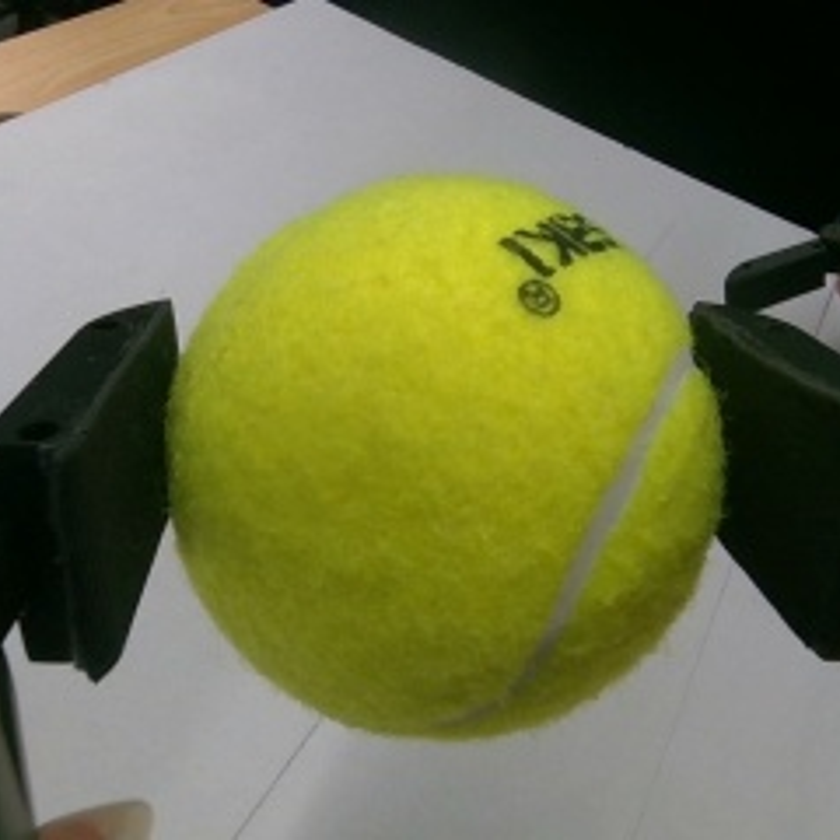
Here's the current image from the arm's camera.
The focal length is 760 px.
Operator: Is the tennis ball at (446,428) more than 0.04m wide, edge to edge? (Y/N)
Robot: Y.
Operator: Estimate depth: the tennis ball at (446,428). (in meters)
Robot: About 0.077m.
